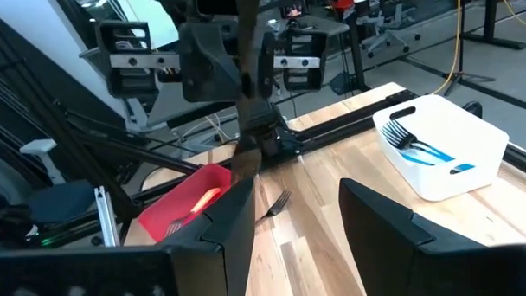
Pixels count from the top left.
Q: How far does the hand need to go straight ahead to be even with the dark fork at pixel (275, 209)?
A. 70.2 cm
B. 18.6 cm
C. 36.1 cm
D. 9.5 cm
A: C
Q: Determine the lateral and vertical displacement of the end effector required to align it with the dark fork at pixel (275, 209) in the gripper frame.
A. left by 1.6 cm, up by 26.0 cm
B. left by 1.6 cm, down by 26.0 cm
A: B
